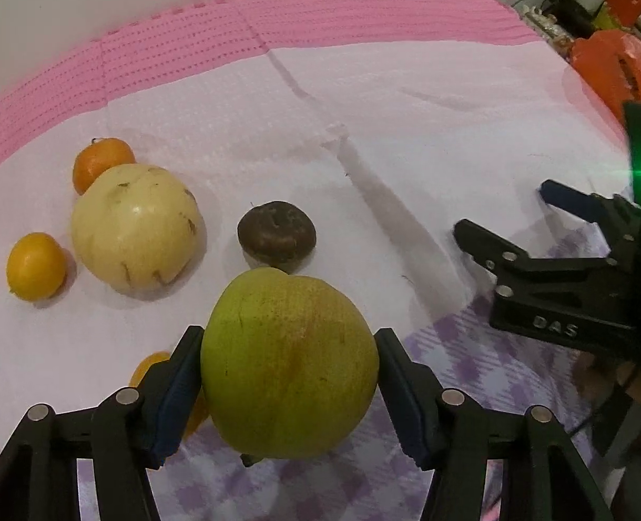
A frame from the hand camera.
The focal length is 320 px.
<question>Of the two, the large green-yellow pear-like fruit located at column 291, row 366 and the dark brown fruit located at column 277, row 234, which is closest to the camera? Tell me briefly.</question>
<answer>Going with the large green-yellow pear-like fruit.</answer>
<question>Of the two, the orange located at column 102, row 163 and the pale yellow melon located at column 136, row 231, which is closest to the camera? Tell me briefly.</question>
<answer>Going with the pale yellow melon.</answer>
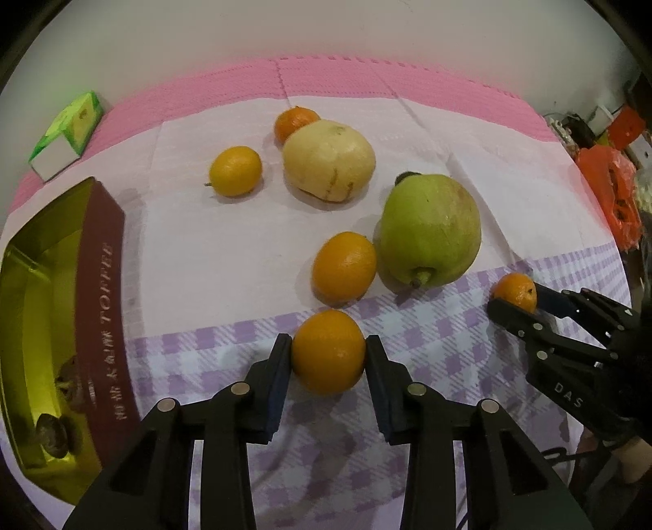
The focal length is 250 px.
<question>Of the two, the pear located at column 430, row 228 and pixel column 537, row 243, which is closest to the camera? Tell me briefly.</question>
<answer>Going with the pear located at column 430, row 228.</answer>
<question>Of the two, pixel column 218, row 251 and pixel column 512, row 224, which is closest to the camera? Tell me briefly.</question>
<answer>Going with pixel column 218, row 251.</answer>
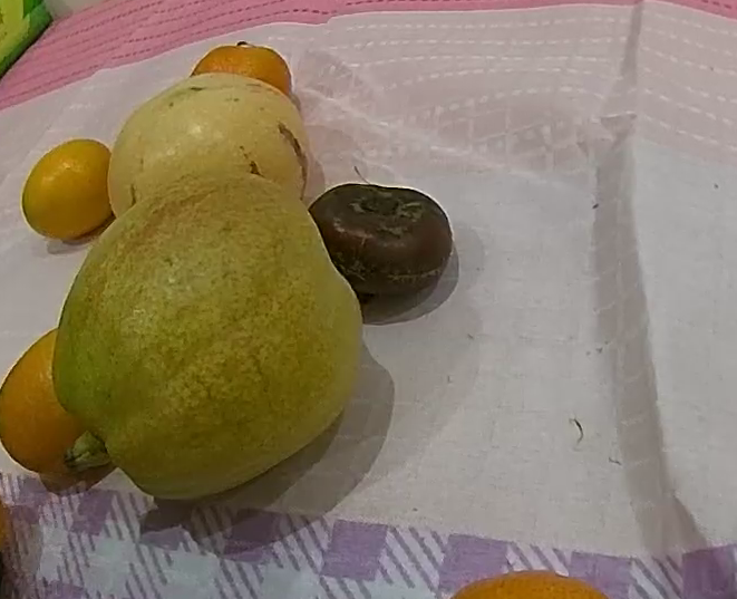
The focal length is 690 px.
<question>Of the two, pixel column 128, row 108 and pixel column 717, row 171, which is closest to the camera? Tell me briefly.</question>
<answer>Going with pixel column 717, row 171.</answer>
